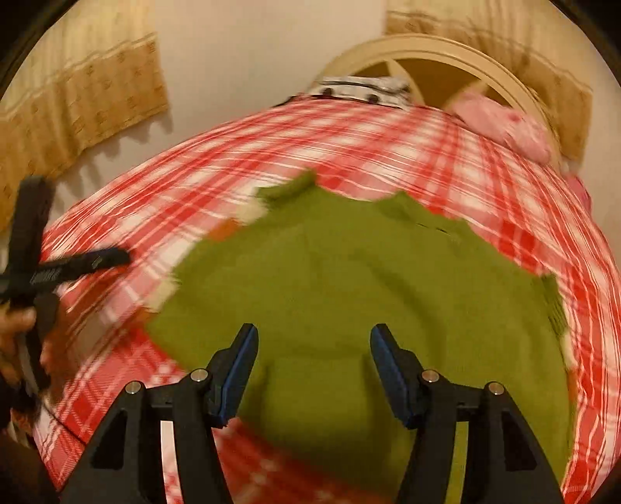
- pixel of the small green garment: x=349, y=279
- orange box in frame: no
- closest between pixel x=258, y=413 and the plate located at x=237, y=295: no plate visible
